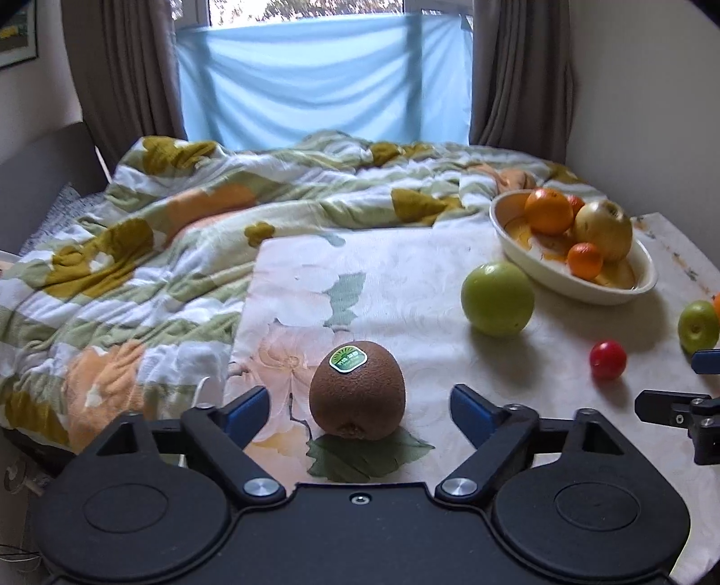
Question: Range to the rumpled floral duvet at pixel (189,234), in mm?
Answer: about 669 millimeters

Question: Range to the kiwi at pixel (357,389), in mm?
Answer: about 165 millimeters

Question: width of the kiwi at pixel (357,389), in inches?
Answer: about 2.0 inches

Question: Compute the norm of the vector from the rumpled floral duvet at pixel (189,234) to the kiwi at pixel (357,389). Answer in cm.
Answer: about 66.9 centimeters

